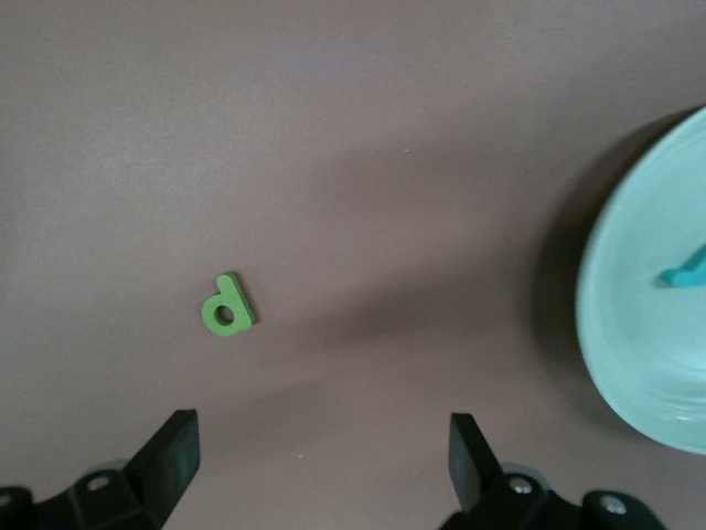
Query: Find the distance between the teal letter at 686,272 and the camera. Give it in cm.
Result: around 22.3 cm
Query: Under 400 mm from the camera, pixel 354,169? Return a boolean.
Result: true
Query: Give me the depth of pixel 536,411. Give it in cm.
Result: around 25.5 cm
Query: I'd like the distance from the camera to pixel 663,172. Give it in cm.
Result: around 21.2 cm
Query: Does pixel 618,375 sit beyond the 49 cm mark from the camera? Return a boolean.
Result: false
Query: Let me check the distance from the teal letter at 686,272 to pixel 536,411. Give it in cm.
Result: around 11.1 cm
